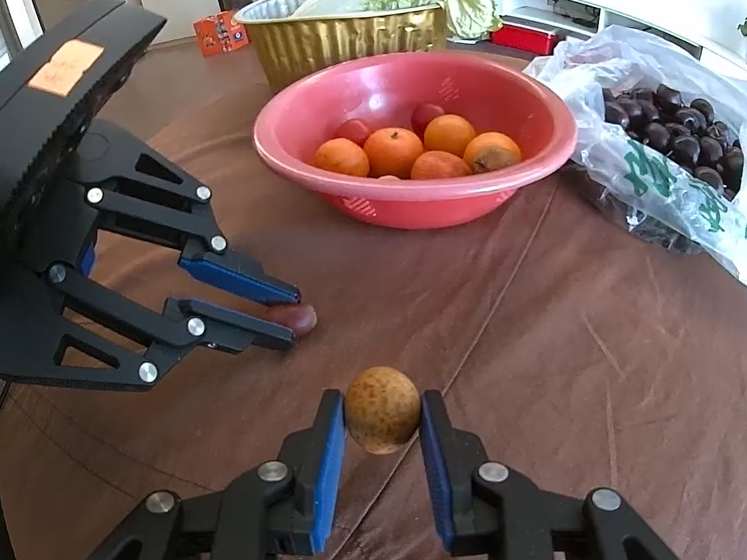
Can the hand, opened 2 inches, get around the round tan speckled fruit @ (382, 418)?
Yes.
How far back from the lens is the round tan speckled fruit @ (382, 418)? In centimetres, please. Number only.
10.6
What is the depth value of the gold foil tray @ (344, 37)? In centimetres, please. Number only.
26.3
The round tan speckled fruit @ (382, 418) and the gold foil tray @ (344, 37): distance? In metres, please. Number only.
0.306
